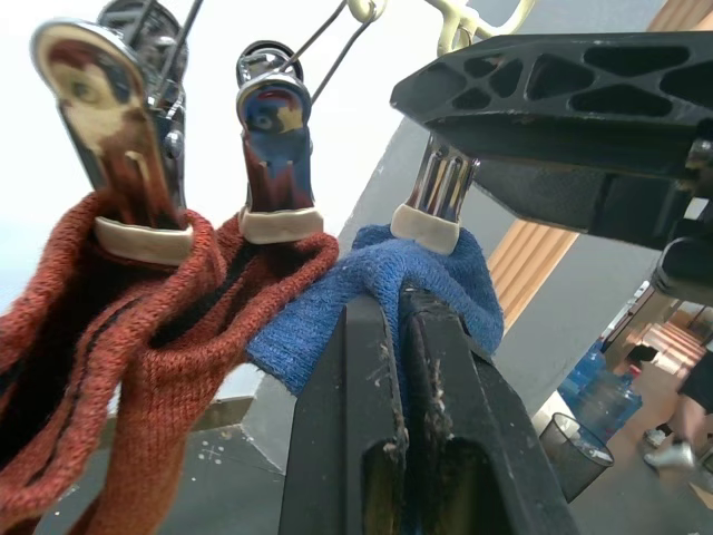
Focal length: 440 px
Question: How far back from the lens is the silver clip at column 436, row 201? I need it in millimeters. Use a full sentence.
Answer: The silver clip at column 436, row 201 is at a depth of 129 millimeters.

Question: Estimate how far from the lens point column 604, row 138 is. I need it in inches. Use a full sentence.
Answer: Relative to the camera, point column 604, row 138 sits at a depth of 2.9 inches.

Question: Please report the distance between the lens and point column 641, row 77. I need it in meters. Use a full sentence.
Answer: Measured from the camera, point column 641, row 77 is 0.071 meters away.

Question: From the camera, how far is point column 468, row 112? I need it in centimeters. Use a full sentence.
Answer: From where the picture was taken, point column 468, row 112 is about 9.2 centimeters away.

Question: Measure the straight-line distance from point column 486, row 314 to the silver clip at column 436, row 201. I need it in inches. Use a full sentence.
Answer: The direct distance between point column 486, row 314 and the silver clip at column 436, row 201 works out to 1.4 inches.

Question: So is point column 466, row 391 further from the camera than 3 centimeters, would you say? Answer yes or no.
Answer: yes

